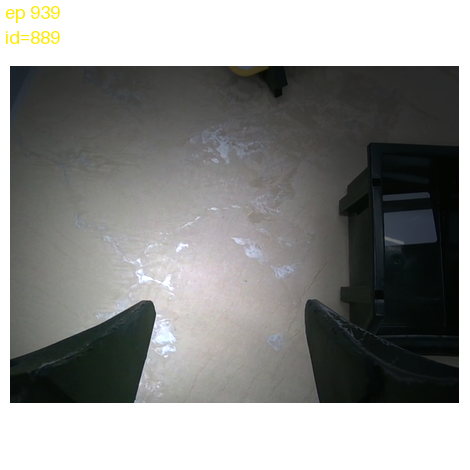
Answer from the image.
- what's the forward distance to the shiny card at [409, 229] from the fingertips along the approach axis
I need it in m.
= 0.15
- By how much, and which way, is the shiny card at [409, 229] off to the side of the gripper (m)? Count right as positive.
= 0.18
